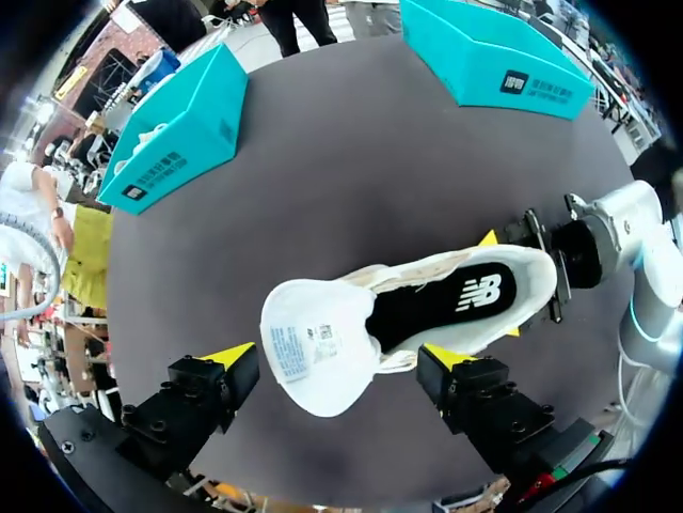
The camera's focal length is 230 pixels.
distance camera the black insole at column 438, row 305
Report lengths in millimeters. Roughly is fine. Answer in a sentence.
The distance between the camera and the black insole at column 438, row 305 comes out to 216 mm.
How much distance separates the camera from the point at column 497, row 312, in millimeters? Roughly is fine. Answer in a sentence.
In camera coordinates, the point at column 497, row 312 has a depth of 193 mm.
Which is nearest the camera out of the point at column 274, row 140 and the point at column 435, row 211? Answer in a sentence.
For the point at column 274, row 140 versus the point at column 435, row 211, closer to the camera is the point at column 435, row 211.
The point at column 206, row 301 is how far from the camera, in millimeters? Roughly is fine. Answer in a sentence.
The z-distance from the camera to the point at column 206, row 301 is 313 mm.
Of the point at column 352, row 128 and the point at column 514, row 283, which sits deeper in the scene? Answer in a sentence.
Of the point at column 352, row 128 and the point at column 514, row 283, the one with the larger depth is the point at column 352, row 128.
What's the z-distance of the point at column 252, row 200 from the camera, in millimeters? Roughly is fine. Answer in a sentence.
From where the picture was taken, the point at column 252, row 200 is about 324 mm away.
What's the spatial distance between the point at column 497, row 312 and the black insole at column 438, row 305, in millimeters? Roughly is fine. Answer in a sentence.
From the point at column 497, row 312 to the black insole at column 438, row 305 it is 70 mm.
